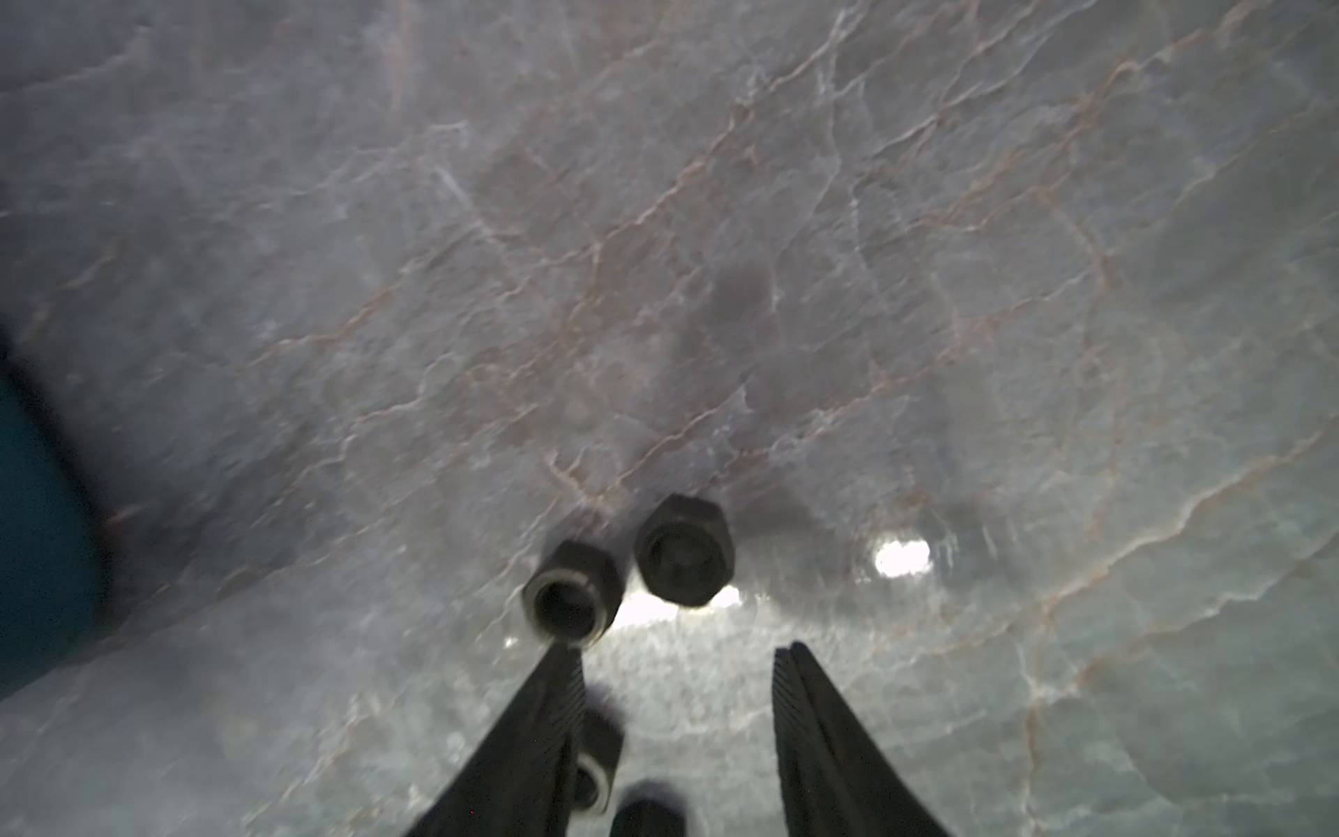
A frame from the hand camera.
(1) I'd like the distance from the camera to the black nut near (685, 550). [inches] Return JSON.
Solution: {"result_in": 4.2}
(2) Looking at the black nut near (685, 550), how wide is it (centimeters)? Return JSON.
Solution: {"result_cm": 2.2}
